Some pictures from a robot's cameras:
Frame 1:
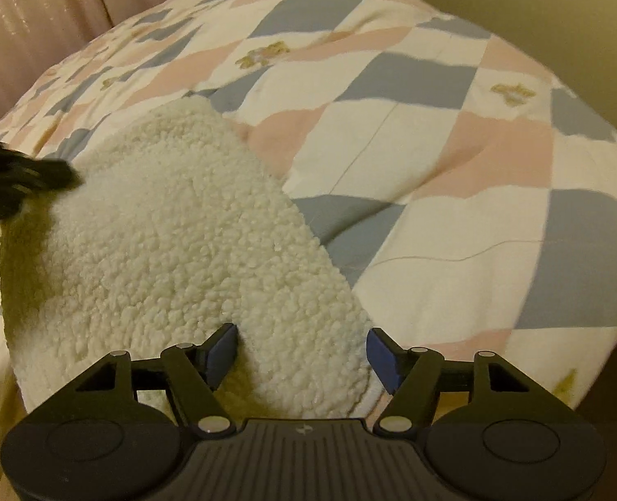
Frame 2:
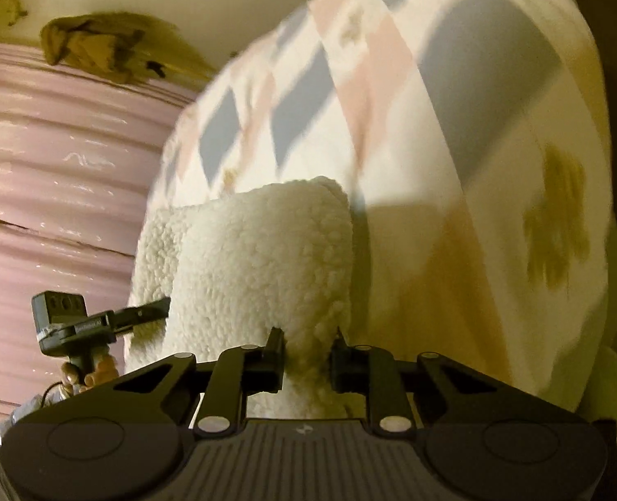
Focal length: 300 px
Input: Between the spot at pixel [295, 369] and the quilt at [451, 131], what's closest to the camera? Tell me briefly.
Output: Should be the spot at pixel [295, 369].
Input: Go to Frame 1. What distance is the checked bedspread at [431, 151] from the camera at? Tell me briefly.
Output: Looks like 25.4 cm.
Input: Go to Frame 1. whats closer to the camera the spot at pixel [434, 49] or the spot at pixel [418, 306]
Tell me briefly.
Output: It looks like the spot at pixel [418, 306] is nearer.
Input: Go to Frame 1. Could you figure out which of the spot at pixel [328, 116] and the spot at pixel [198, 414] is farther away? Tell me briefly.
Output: the spot at pixel [328, 116]
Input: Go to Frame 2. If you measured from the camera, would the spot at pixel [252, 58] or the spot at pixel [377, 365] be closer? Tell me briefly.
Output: Should be the spot at pixel [377, 365].
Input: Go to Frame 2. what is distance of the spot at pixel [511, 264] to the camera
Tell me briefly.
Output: It's about 15.1 cm away.
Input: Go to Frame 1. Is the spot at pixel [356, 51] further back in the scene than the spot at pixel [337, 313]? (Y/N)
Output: Y
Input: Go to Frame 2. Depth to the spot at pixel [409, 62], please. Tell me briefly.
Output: The spot at pixel [409, 62] sits about 22.9 cm away.
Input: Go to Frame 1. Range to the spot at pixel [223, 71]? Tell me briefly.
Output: Approximately 38.1 cm.
